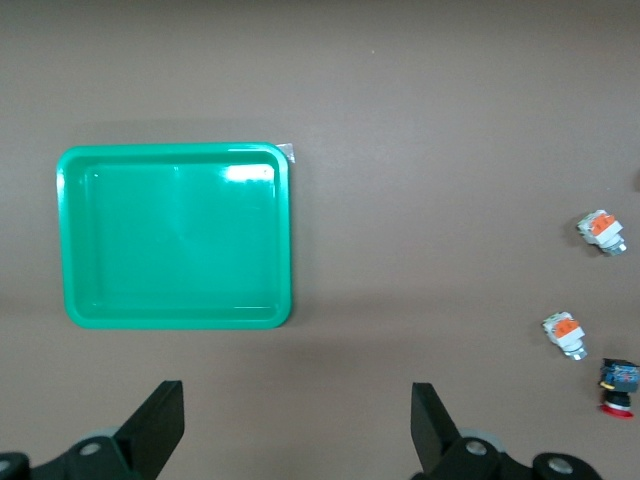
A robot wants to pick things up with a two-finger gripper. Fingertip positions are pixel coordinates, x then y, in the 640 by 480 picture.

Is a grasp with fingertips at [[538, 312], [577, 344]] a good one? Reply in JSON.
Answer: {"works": false, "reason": "finger_hits_object"}

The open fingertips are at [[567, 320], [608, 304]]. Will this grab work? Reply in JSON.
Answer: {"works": false, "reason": "finger_hits_object"}

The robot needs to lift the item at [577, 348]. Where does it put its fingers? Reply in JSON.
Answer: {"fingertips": [[546, 347], [581, 325]]}

